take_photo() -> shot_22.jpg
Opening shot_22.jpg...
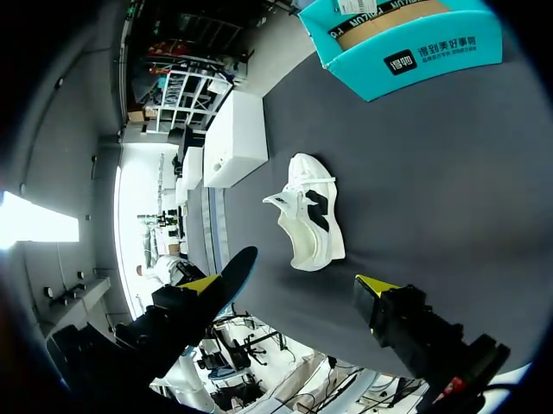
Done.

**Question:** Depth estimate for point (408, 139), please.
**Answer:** 0.28 m.

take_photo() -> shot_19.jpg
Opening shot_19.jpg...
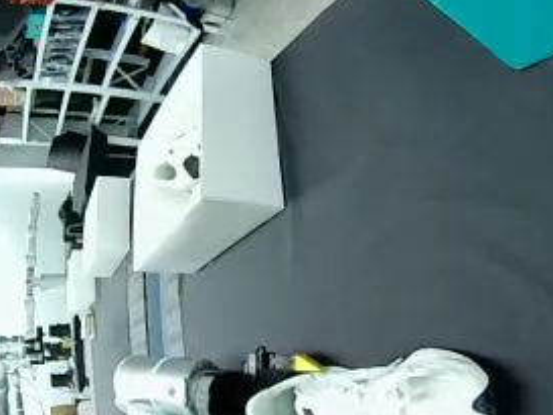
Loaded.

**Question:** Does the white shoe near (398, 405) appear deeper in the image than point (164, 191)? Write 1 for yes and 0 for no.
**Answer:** 0

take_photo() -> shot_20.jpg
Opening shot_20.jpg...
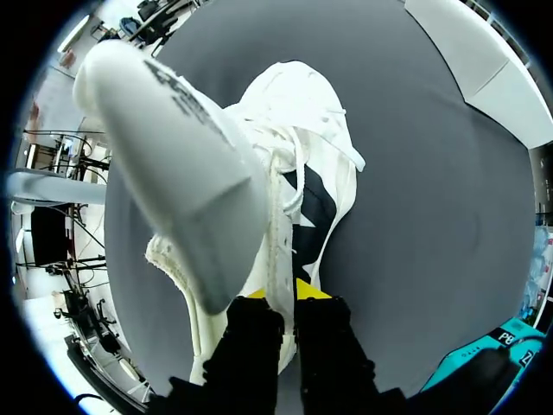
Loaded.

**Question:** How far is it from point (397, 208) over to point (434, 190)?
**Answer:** They're about 0.05 m apart.

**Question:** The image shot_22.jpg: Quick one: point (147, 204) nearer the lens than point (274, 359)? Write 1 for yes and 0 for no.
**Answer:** 0

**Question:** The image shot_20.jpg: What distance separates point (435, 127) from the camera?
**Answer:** It's 0.15 m away.

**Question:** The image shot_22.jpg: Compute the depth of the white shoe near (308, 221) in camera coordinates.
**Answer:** About 0.37 m from the camera.

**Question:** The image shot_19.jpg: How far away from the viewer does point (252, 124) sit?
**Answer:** The camera is 0.69 m from point (252, 124).

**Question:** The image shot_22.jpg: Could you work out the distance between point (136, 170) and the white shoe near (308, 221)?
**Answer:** About 5.05 m.

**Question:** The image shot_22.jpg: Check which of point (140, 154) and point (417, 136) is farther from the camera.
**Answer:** Point (140, 154) is the farther one.

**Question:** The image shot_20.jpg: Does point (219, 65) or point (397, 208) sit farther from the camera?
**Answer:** My answer is point (219, 65).

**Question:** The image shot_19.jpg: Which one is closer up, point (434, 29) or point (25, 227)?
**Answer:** Point (434, 29), it seems.

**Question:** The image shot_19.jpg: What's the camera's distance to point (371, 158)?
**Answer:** It's roughly 0.52 m from the lens.

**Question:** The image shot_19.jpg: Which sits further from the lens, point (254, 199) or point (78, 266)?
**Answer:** point (78, 266)

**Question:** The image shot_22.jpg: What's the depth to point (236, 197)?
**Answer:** About 0.86 m from the camera.

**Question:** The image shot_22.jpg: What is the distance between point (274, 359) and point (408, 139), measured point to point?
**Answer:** My estimate is 3.10 m.

